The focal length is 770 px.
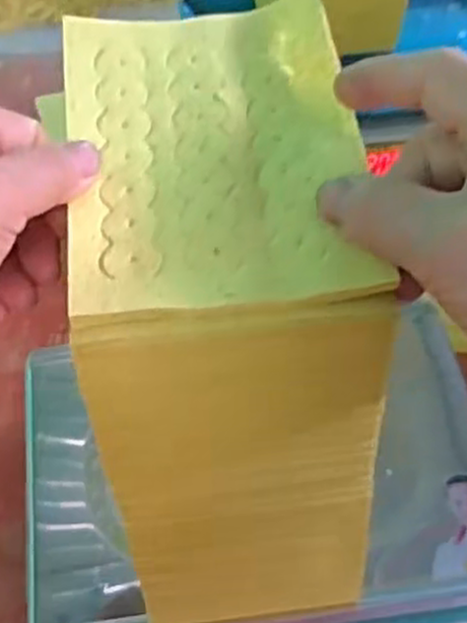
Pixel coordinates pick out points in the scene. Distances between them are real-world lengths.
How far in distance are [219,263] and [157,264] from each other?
23mm

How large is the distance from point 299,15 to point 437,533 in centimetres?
28.6

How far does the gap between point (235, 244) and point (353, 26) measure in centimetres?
54.5

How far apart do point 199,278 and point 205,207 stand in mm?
36

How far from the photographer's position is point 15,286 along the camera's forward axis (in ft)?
0.992

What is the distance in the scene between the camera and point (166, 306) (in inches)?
10.85

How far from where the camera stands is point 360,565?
392 mm

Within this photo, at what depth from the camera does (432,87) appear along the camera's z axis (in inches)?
11.05

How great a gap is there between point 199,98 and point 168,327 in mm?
114

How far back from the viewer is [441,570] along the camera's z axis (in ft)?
1.429

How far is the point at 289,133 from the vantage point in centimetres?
32.8

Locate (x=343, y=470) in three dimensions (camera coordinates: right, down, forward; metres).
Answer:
(0.049, 0.071, 0.343)

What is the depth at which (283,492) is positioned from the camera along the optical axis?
348mm

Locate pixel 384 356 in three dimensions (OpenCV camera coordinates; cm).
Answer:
(5.7, 1.8, 30.1)

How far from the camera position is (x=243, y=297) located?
0.919ft

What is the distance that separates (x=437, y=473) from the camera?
0.475 meters

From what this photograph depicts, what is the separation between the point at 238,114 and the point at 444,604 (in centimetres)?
29.1

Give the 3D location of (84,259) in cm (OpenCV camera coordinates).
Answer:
(-5.5, -1.8, 28.7)
